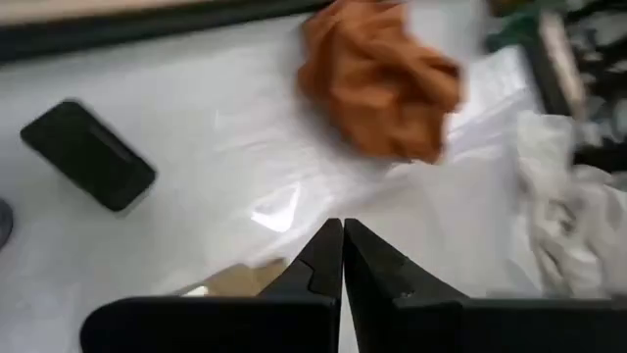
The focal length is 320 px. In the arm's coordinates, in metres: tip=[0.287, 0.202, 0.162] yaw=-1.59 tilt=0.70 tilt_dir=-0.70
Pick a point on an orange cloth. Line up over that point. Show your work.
Orange cloth: pixel (382, 79)
Where the gripper would land: (227, 235)
Offset right in the image ≈ 0.124 m
Offset up in the image ≈ 0.142 m
Image right, in the arm's axes = (cos(yaw), sin(yaw)) = (cos(-1.59), sin(-1.59)) = (-0.019, -1.000)
Image up, in the arm's axes = (-sin(yaw), cos(yaw)) = (1.000, -0.019)
Move = offset right × image right + offset up × image up = 0.124 × (-0.019, -1.000) + 0.142 × (1.000, -0.019) = (0.140, -0.127) m
Target = tip + move = (0.287, 0.202) + (0.140, -0.127) = (0.427, 0.075) m
Distance to move = √(0.140² + (-0.127)²) = 0.189 m
Lined up already (within 0.02 m)? 0.189 ≥ 0.02, so no
